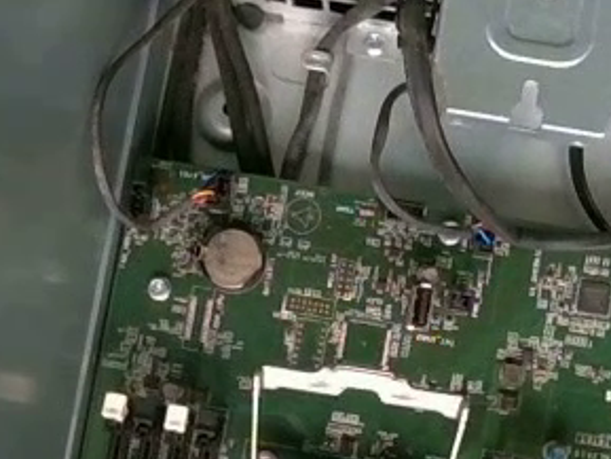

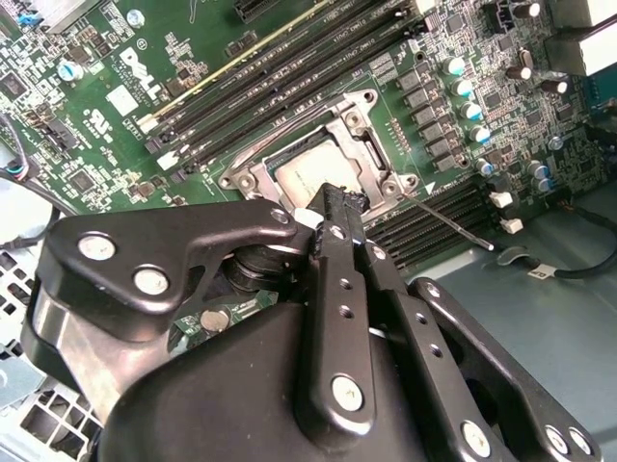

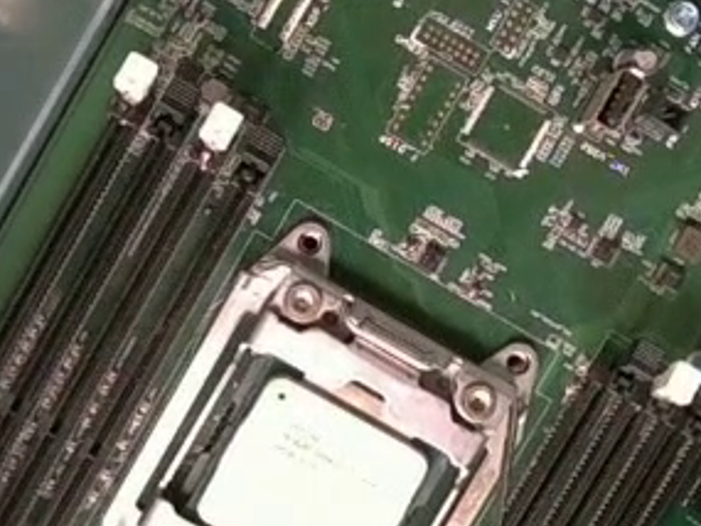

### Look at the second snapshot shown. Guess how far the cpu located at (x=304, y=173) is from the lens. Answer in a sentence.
Relative to the camera, the cpu located at (x=304, y=173) sits at a depth of 21.7 cm.

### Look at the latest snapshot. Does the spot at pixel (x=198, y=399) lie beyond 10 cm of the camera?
Yes.

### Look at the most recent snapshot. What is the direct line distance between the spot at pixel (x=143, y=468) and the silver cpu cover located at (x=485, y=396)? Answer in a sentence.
The actual distance between the spot at pixel (x=143, y=468) and the silver cpu cover located at (x=485, y=396) is close to 8.0 cm.

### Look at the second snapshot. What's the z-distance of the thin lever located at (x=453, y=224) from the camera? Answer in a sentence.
The thin lever located at (x=453, y=224) appears at a camera distance of 24.0 cm.

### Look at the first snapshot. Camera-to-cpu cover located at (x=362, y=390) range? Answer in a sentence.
Seen from the camera, the cpu cover located at (x=362, y=390) lies at a depth of 28.0 cm.

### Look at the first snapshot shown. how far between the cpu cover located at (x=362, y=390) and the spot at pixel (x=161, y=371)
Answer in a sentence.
The real-world distance between the cpu cover located at (x=362, y=390) and the spot at pixel (x=161, y=371) is approximately 6.9 cm.

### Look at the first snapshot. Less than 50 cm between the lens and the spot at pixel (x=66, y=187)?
Yes.

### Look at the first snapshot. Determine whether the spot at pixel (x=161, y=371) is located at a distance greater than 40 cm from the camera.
No.

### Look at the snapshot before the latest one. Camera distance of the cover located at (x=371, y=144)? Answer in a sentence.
By my estimate, the cover located at (x=371, y=144) is 21.3 cm from the camera.

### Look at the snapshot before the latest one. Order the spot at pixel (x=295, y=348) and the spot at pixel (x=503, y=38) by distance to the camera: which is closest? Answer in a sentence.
When the spot at pixel (x=295, y=348) and the spot at pixel (x=503, y=38) are compared by distance to the camera, the closer is the spot at pixel (x=295, y=348).

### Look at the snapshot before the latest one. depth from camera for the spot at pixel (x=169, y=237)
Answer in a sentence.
The distance between the lens and the spot at pixel (x=169, y=237) is 8.4 cm.

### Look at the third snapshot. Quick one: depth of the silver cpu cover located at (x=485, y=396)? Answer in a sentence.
The distance between the lens and the silver cpu cover located at (x=485, y=396) is 22.3 cm.

